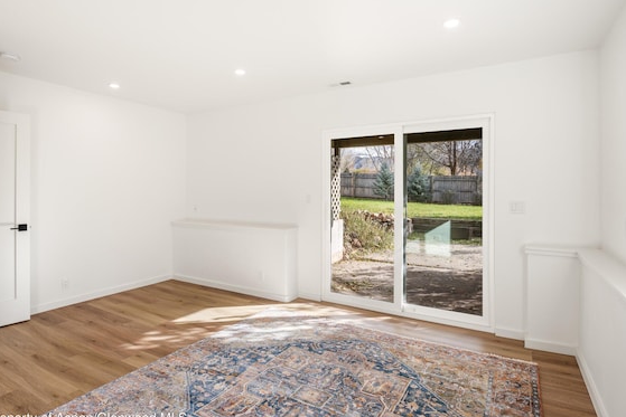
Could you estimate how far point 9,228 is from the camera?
362 centimetres

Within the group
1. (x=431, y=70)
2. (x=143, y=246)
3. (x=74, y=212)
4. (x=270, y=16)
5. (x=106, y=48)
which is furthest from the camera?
(x=143, y=246)

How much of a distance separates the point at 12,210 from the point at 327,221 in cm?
347

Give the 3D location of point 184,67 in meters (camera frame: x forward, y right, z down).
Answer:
(3.58, -1.32, -1.44)

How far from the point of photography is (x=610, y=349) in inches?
85.0

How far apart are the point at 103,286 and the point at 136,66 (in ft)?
9.54

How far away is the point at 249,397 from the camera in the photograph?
2441 millimetres

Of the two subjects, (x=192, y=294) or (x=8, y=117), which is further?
(x=192, y=294)

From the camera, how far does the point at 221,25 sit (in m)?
2.67

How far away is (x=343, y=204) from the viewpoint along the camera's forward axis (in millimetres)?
4560

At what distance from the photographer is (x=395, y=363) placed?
293 centimetres

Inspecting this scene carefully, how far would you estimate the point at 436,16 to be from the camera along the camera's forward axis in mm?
2559

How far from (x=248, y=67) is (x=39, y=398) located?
10.5ft

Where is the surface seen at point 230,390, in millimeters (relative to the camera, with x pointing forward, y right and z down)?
(2513, -583, 1275)

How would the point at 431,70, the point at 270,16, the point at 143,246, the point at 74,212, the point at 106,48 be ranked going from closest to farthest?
the point at 270,16 → the point at 106,48 → the point at 431,70 → the point at 74,212 → the point at 143,246

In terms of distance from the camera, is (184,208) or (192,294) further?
(184,208)

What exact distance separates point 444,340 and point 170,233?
4208 mm

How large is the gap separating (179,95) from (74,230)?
2.16 metres

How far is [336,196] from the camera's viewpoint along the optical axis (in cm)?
458

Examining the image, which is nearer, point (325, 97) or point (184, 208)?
point (325, 97)

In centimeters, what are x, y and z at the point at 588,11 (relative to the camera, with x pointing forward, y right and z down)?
(252, 190, -137)

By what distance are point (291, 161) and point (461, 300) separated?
2612 mm

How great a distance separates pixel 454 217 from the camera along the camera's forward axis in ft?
12.7
